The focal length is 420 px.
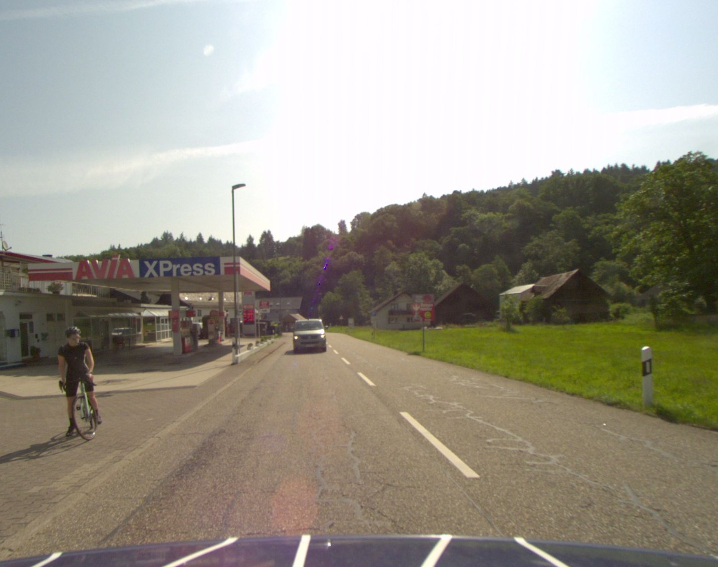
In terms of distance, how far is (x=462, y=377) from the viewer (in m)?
12.1

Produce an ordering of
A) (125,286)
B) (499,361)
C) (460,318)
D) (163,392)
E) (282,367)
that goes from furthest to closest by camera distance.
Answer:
1. (460,318)
2. (125,286)
3. (499,361)
4. (282,367)
5. (163,392)

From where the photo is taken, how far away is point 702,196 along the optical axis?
41.3 metres

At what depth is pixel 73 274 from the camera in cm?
1982

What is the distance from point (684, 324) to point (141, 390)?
144 feet

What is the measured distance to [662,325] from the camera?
39323 mm

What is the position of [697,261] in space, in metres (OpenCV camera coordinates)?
(30.35, -1.63, 42.79)

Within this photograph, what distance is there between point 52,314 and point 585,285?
59.2m

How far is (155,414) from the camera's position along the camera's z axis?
7.84 m

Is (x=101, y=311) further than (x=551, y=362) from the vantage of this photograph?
Yes

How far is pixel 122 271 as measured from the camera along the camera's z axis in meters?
20.0

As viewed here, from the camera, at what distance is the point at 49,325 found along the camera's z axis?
21.8m

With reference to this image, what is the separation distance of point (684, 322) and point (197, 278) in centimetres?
4081

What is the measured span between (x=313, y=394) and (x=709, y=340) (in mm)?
27265

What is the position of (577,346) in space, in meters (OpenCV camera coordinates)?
(11.90, 3.67, 24.71)

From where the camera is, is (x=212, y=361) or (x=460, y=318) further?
(x=460, y=318)

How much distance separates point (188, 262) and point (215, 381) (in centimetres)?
990

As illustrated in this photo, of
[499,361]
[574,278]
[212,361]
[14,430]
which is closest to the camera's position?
[14,430]

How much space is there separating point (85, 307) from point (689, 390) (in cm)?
2981

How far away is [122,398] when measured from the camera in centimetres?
999

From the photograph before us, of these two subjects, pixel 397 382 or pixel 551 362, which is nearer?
pixel 397 382

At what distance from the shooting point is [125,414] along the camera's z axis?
25.9 ft

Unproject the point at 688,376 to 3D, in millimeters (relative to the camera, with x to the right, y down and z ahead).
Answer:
(8737, 2600, 12269)
